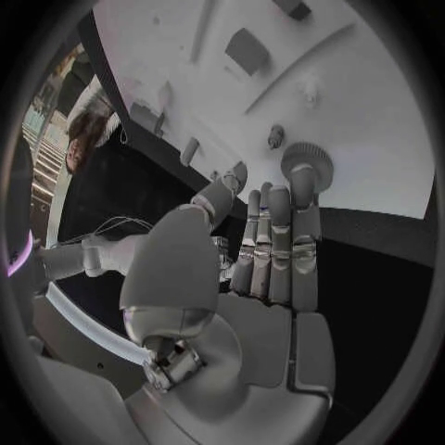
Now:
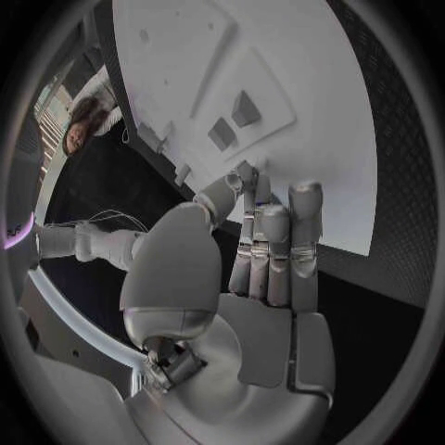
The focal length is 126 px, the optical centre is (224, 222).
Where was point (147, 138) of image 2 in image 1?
[142, 119]
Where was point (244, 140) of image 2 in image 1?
[277, 63]
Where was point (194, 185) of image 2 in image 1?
[204, 167]
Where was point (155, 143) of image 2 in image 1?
[152, 122]
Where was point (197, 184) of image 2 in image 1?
[208, 164]
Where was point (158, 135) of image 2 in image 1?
[154, 110]
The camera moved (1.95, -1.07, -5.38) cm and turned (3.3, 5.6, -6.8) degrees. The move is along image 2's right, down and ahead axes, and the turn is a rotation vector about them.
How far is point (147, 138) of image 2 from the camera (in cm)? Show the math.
In image 1: (142, 119)
Lens distortion: too large to triangulate
Estimated depth ≈ 20.6 cm
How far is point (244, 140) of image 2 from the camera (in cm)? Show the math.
In image 1: (277, 63)
Lens distortion: too large to triangulate
Estimated depth ≈ 11.4 cm
